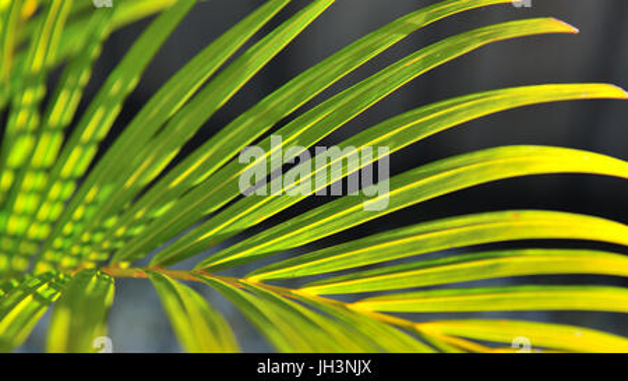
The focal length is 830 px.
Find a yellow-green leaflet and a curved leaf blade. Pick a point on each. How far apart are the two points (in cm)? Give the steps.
Yellow-green leaflet: at (342, 115), depth ≈ 67.8 cm
Curved leaf blade: at (81, 313), depth ≈ 55.7 cm
Gap in the image plane ≈ 22.9 cm
Depth gap = 67.8 - 55.7 = 12.1 cm
Straight-line distance = √(gap in the image plane² + depth gap²) = √(22.9² + 12.1²) = 25.9 cm
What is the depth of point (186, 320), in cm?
56.4
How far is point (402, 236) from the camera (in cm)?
63.6
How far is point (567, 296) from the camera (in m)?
0.58
